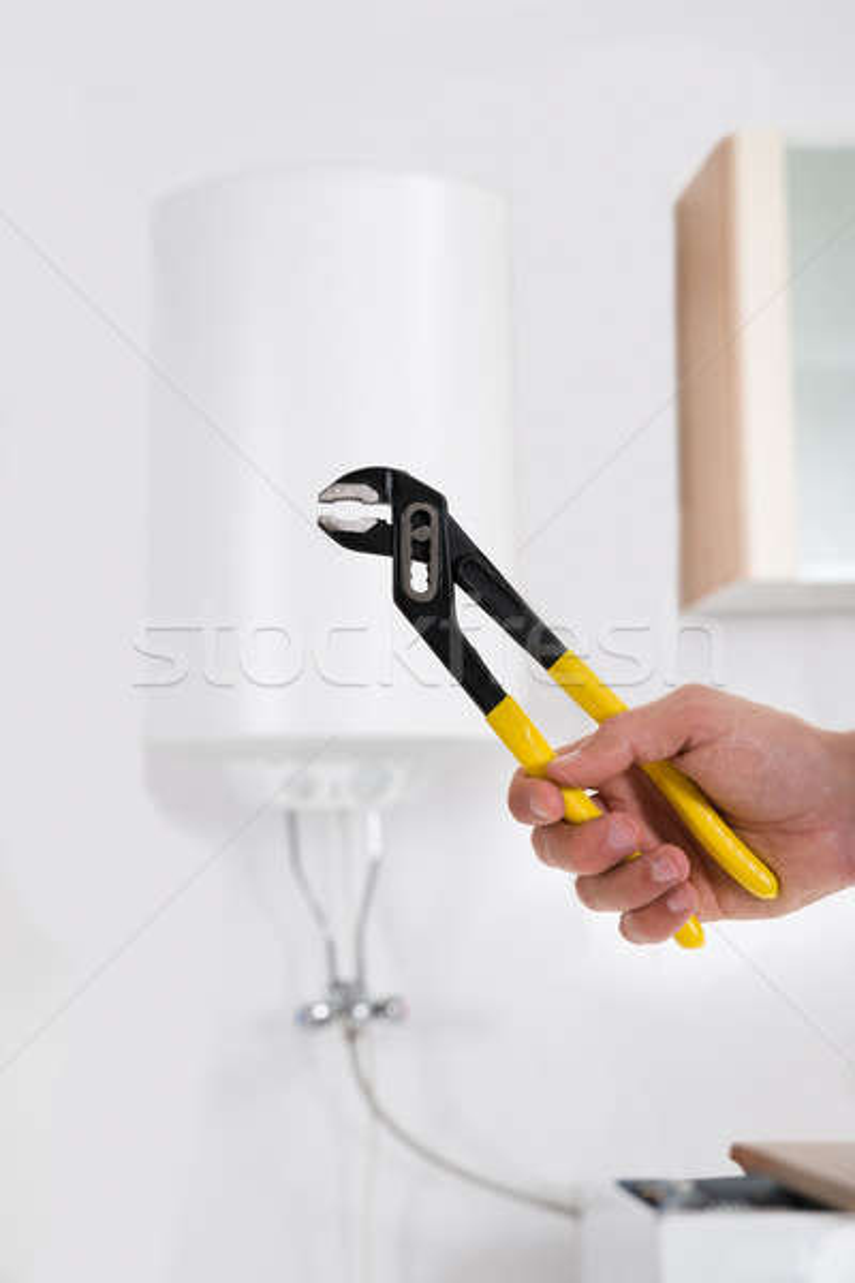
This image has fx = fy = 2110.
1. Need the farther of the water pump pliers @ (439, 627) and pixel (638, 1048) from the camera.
pixel (638, 1048)
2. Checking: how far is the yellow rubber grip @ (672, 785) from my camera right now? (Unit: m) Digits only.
0.884
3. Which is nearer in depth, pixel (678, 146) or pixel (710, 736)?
pixel (710, 736)
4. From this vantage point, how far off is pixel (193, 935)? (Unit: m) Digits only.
1.182
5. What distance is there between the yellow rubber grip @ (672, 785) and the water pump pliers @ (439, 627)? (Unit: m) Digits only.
0.125
